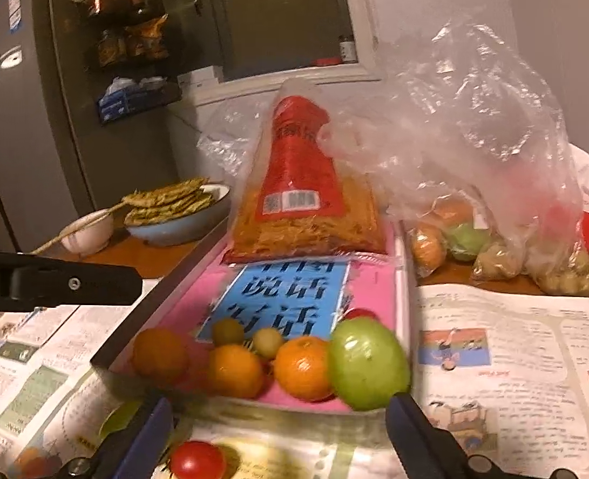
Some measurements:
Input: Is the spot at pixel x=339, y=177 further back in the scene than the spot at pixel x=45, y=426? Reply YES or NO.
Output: YES
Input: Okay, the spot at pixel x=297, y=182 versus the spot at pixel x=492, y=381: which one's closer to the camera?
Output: the spot at pixel x=492, y=381
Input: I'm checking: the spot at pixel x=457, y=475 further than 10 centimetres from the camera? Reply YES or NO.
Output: NO
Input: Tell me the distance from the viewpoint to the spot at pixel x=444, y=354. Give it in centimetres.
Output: roughly 22.0 centimetres
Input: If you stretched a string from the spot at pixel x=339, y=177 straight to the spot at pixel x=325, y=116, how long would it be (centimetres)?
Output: roughly 9.4 centimetres
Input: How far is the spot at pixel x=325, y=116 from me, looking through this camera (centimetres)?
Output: roughly 40.9 centimetres
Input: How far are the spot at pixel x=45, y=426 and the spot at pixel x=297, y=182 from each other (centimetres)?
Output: roughly 34.2 centimetres
